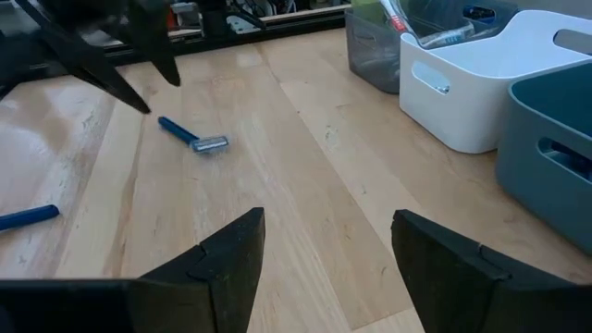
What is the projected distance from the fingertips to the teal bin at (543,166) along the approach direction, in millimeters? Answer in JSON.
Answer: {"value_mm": 93}
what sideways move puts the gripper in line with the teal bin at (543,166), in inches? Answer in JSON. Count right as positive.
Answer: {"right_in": 6.1}
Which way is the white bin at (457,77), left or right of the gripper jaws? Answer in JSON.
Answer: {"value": "right"}
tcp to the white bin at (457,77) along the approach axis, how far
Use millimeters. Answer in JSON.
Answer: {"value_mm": 170}
